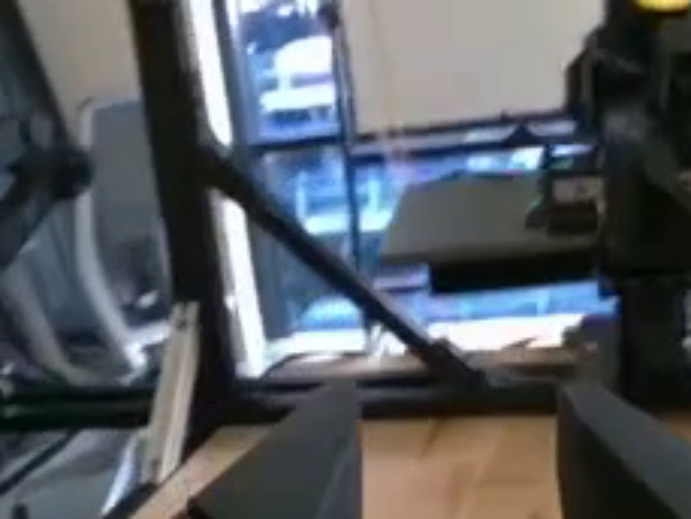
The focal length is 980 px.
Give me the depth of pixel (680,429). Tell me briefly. 0.695m from the camera.
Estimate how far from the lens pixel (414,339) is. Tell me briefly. I'd say 0.769m.
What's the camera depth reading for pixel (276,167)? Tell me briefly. The camera is 3.953m from pixel (276,167).
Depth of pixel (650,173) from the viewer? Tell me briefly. Looks like 0.515m.
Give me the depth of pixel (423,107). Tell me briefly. Pixel (423,107) sits about 3.474m away.
